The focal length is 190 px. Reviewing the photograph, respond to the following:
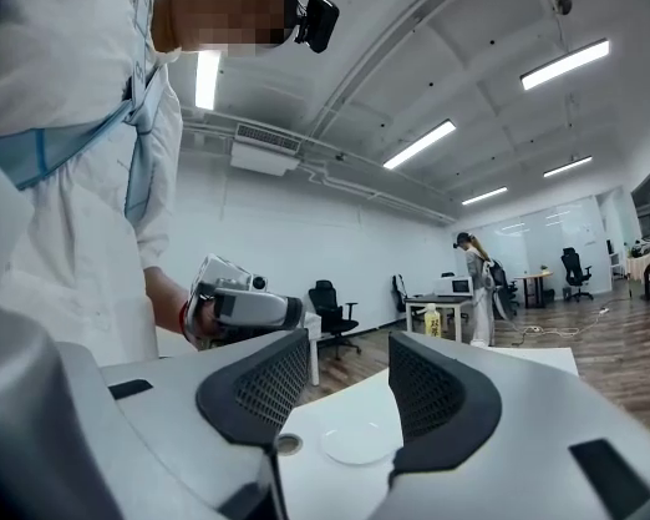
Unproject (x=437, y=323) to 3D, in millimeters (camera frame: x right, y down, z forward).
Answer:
(423, 252, 634)

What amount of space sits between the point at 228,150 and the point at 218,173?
391mm

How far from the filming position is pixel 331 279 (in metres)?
3.249

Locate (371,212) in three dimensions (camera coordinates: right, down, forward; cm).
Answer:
(100.7, -102.0, 389.3)

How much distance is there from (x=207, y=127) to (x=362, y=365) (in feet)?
12.093

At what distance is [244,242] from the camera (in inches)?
104.17

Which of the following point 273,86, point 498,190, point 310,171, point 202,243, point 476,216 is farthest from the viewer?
point 476,216

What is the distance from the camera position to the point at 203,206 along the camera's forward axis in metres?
2.396

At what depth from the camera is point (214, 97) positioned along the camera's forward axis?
4.236 ft

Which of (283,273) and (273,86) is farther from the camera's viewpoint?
(283,273)

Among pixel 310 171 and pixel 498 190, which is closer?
pixel 310 171

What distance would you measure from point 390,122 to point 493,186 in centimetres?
392.0

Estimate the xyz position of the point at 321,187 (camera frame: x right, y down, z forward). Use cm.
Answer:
(-7.3, -134.6, 335.7)

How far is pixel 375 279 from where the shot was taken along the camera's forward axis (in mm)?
3720

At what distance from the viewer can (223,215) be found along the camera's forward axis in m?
2.528

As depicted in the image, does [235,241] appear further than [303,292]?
No

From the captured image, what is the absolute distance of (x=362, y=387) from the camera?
1.658 feet

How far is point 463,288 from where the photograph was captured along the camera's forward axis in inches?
78.89

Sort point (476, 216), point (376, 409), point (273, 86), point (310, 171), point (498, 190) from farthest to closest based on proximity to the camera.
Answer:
point (476, 216), point (498, 190), point (310, 171), point (273, 86), point (376, 409)

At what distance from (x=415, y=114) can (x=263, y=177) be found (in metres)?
2.593

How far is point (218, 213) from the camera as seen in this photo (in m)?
2.494

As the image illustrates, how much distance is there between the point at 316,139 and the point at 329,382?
11.110ft

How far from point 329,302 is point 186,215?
2464 millimetres
